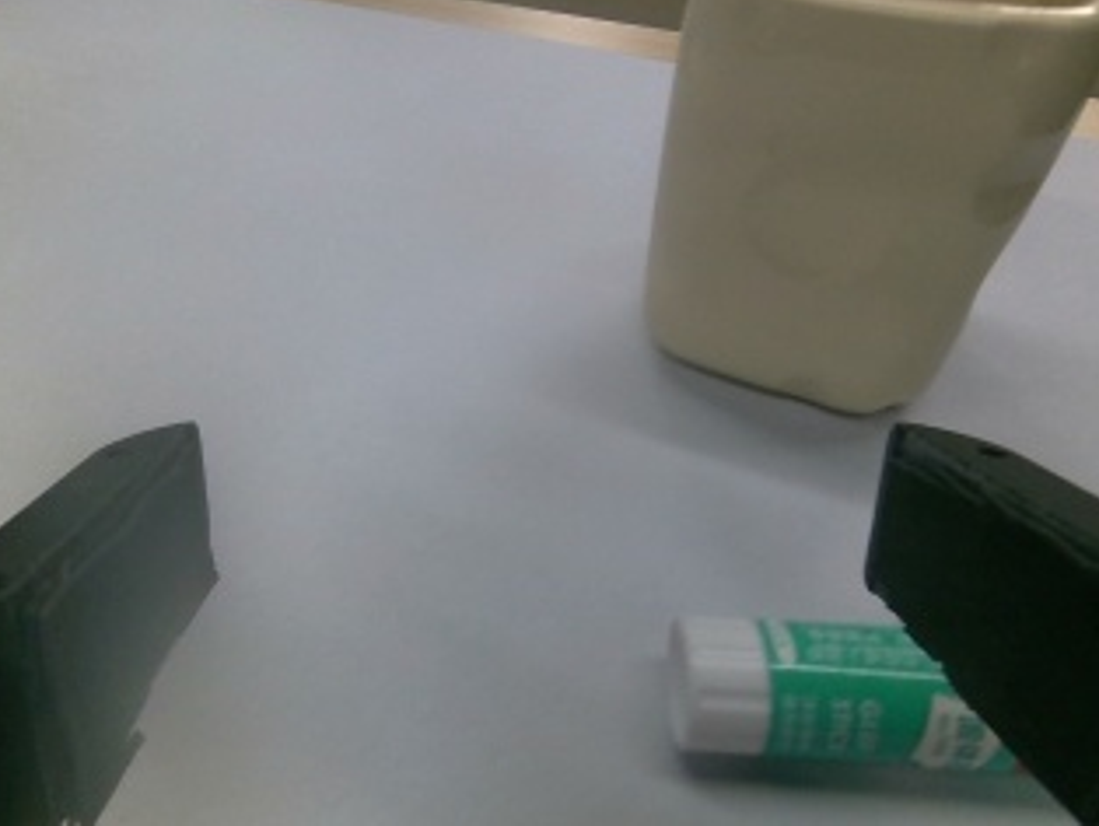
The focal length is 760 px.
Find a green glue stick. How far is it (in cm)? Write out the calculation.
Position in the image: (824, 684)
Opposite edges: (840, 761), (846, 624)
Size in the image = √((846 - 840)² + (761 - 624)²) = 137 px
Actual size ≈ 2.4 cm
Depth = focal length · actual size / size in the image = 760 · 2.4 / 137 = 13.3 cm
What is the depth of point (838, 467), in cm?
20.1
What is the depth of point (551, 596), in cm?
17.8
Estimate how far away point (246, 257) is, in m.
0.282
